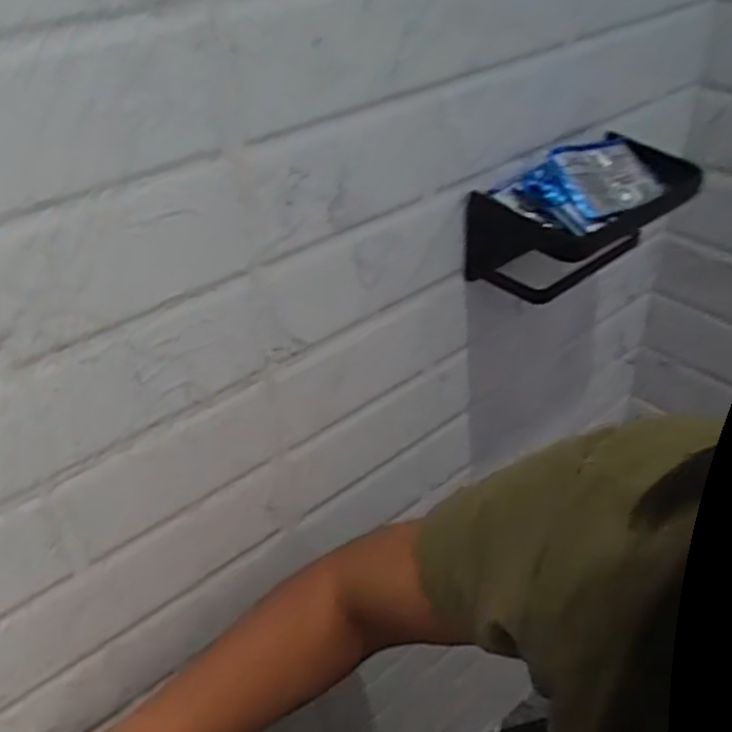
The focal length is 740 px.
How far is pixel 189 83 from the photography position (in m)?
0.373

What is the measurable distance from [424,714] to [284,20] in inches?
36.61

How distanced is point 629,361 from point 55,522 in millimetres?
687

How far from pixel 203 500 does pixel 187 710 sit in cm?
13.3

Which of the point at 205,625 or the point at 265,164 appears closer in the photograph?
the point at 265,164

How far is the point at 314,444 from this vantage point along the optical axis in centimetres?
56.2

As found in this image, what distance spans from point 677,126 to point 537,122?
0.666ft

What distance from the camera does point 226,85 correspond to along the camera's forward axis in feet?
1.270

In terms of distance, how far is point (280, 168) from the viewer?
43.2 cm

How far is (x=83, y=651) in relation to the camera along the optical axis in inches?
19.58

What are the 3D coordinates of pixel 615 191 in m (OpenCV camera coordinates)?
(0.183, -0.128, 0.545)

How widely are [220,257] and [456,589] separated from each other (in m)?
0.227

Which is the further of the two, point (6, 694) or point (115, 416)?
point (6, 694)

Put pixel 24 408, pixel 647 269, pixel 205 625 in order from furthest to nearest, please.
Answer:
pixel 647 269 > pixel 205 625 > pixel 24 408

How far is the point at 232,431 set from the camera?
0.496 metres

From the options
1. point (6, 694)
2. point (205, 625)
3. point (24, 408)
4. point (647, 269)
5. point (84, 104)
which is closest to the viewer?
point (84, 104)

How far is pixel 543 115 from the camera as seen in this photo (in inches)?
22.52

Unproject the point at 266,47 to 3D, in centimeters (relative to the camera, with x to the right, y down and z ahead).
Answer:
(-5.2, -16.6, 38.9)

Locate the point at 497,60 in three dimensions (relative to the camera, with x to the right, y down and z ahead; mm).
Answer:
(91, -211, 514)

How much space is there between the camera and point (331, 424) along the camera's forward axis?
1.849 ft

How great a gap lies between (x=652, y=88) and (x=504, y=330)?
24.8cm

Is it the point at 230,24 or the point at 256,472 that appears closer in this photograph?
the point at 230,24

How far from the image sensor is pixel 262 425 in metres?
0.517
